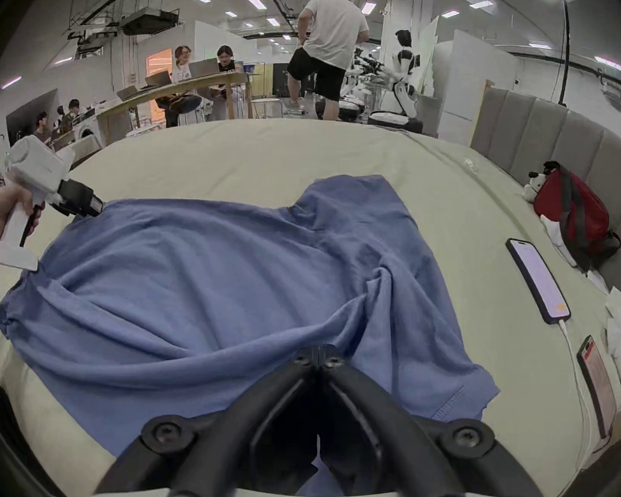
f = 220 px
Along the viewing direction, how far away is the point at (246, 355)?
The point at (246, 355) sits about 0.118m away.
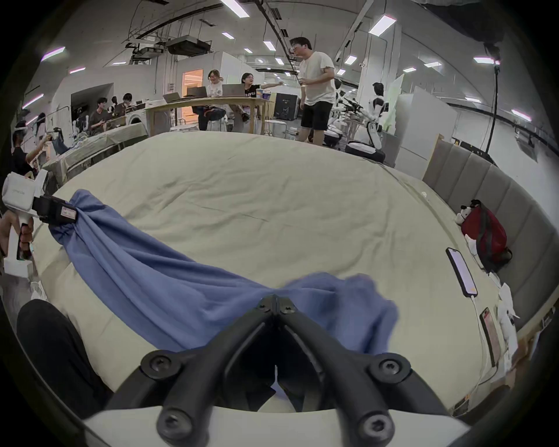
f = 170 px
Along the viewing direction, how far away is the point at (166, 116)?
The point at (166, 116) sits about 1.885m away.
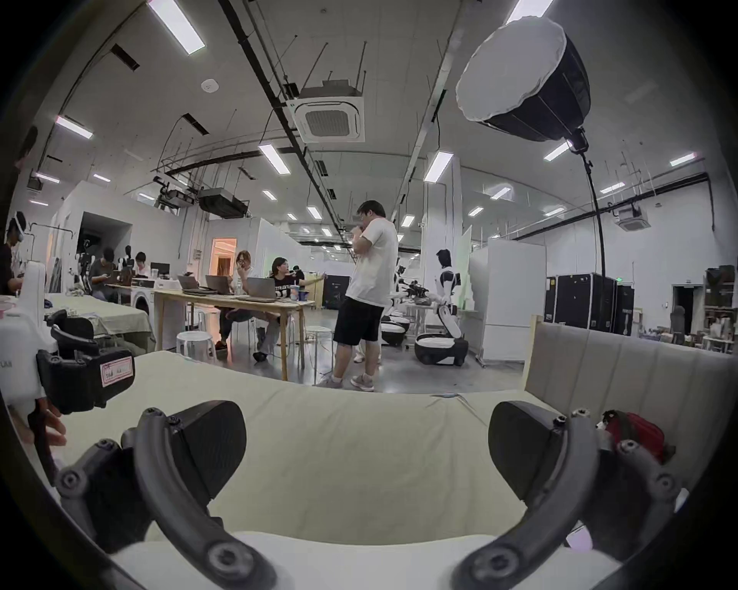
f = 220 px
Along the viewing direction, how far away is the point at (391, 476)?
The point at (391, 476) sits about 0.397m away.
